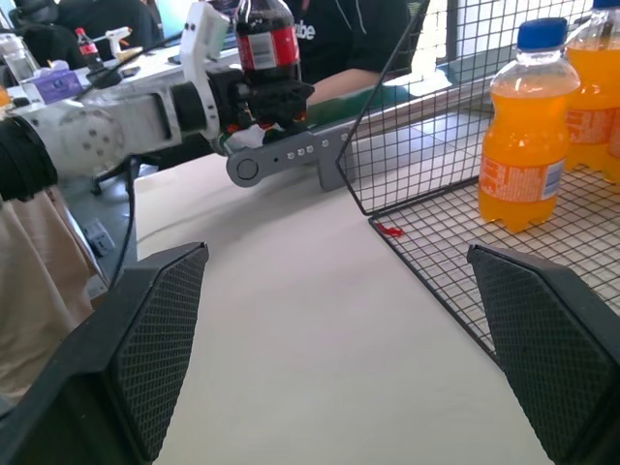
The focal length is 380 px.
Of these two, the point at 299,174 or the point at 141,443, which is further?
the point at 299,174

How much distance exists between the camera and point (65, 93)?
1167 mm

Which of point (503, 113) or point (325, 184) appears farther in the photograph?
point (325, 184)

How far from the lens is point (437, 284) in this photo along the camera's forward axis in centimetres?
29.4

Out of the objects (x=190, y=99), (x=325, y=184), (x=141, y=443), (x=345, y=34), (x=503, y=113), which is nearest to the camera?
(x=141, y=443)

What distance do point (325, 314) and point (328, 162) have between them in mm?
192

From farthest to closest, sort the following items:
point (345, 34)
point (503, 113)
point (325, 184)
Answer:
point (345, 34) > point (325, 184) > point (503, 113)

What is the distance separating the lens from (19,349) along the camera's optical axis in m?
0.892

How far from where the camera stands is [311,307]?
0.298 meters

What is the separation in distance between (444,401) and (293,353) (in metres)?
0.101

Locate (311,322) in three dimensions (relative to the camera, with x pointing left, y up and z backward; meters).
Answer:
(-0.004, -0.067, -0.286)

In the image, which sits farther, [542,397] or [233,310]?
[233,310]

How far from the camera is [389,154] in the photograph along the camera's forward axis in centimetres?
46.5

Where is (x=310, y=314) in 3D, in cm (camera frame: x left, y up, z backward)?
(-0.4, -6.3, -29.3)

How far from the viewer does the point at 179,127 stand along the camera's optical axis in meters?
0.354

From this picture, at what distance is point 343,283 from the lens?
12.35 inches

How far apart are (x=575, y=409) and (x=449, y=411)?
171mm

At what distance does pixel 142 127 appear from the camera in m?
0.340

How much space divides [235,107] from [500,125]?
23.6 cm

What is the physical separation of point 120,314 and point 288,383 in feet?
0.665

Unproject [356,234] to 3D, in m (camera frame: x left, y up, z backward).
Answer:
(-0.048, -0.002, -0.364)

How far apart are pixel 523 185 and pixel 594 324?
269mm

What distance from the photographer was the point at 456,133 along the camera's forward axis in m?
0.477
